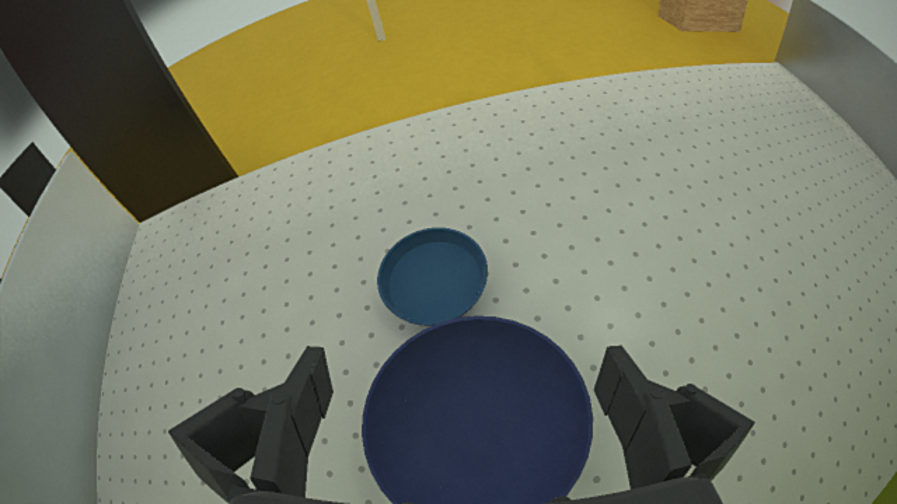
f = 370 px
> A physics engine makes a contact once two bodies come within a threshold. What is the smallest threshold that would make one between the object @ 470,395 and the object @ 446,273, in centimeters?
about 1.9 centimeters
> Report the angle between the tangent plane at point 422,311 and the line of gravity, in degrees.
about 90 degrees
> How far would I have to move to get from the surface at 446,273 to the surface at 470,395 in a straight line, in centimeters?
about 11.9 centimeters
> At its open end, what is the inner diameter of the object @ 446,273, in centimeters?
about 9.9 centimeters
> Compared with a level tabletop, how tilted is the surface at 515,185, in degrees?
about 0 degrees
